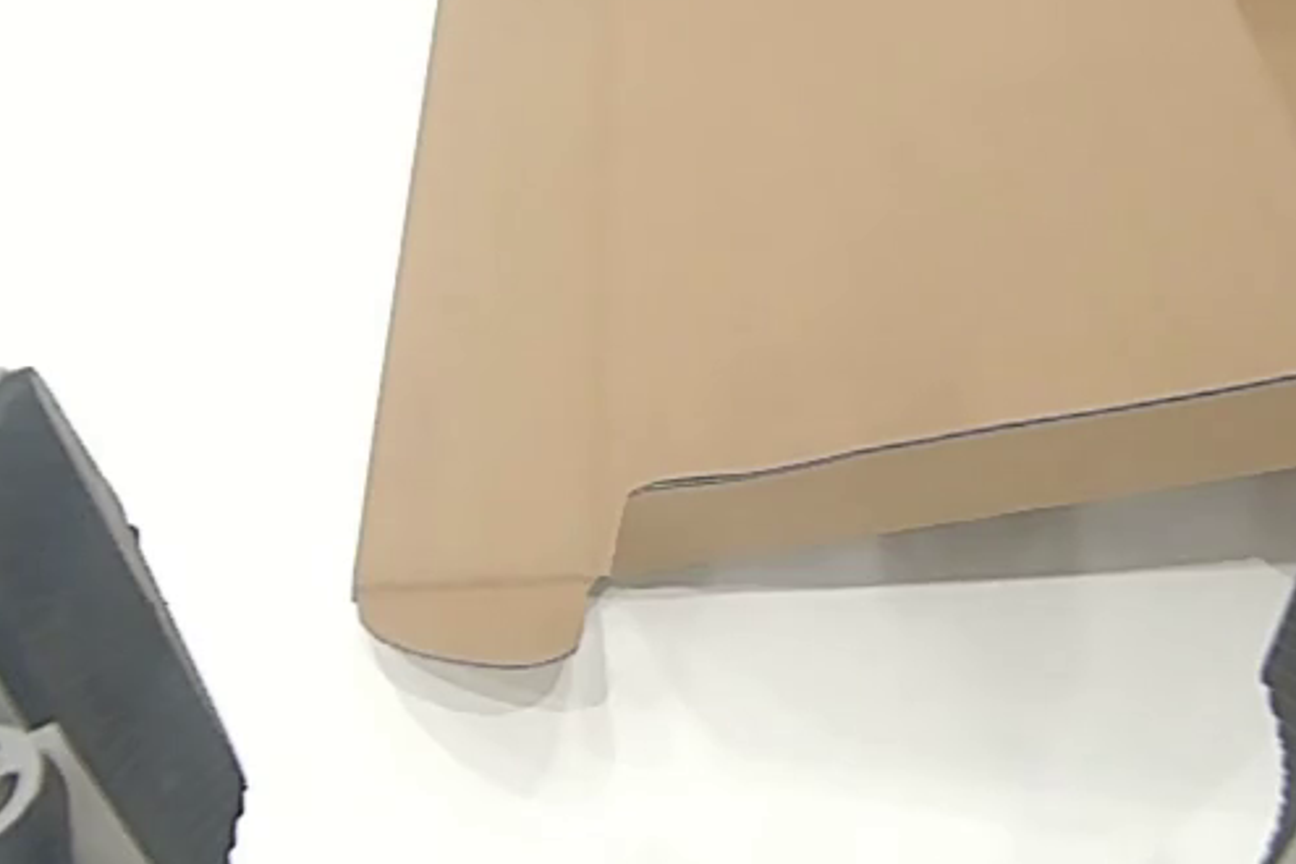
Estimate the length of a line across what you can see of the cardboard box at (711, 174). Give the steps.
Actual size: about 26.6 cm
Edge pixels: (403, 252), (1243, 41)
Apparent size = sqrt((1243 - 403)^2 + (252 - 41)^2) = 866 px
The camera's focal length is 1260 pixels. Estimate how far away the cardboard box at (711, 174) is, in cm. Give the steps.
Depth = focal length * actual size / apparent size = 1260 * 26.6 / 866 = 38.7 cm
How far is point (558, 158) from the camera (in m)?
0.418
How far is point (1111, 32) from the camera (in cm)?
39.3
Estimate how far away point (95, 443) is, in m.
0.354
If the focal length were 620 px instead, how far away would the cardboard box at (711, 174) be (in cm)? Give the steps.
Depth = focal length * actual size / apparent size = 620 * 26.6 / 866 = 19.0 cm
